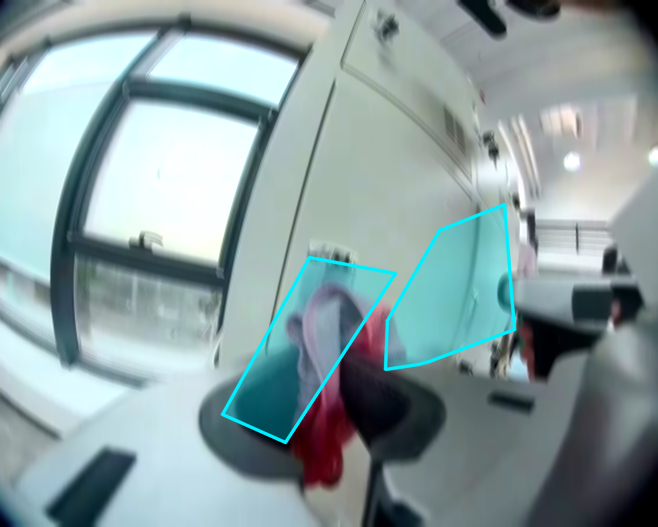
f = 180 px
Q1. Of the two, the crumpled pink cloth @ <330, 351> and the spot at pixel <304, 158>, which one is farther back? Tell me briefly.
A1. The spot at pixel <304, 158> is more distant.

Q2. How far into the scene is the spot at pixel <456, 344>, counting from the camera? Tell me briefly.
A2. Estimated at 24.9 cm.

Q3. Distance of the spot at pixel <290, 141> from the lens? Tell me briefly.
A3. Roughly 10.5 cm from the viewpoint.

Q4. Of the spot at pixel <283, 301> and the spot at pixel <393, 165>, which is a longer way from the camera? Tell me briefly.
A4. I think the spot at pixel <393, 165>.

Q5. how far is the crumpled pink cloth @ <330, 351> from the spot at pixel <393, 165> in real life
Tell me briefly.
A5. They're about 16.3 cm apart.

